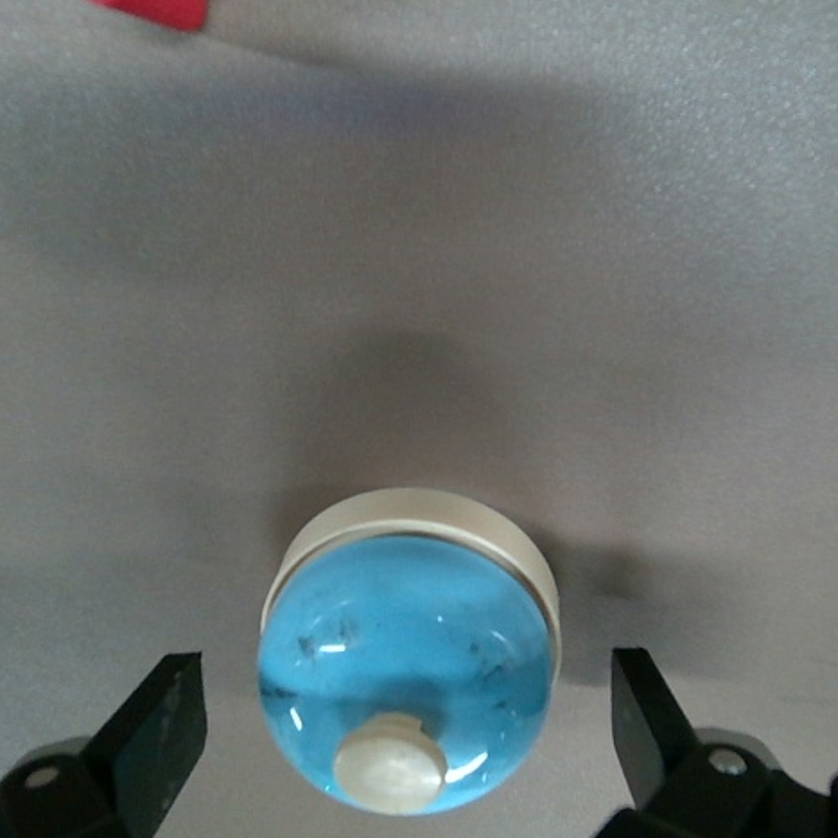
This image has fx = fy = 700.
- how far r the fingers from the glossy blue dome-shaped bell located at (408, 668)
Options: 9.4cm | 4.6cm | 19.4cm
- 4.6cm
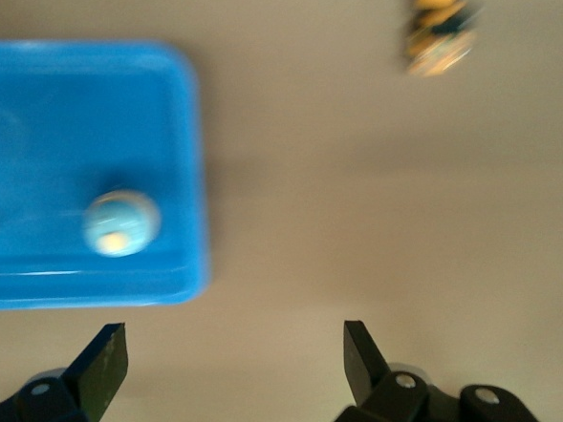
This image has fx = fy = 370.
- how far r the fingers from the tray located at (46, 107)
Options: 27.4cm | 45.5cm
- 27.4cm
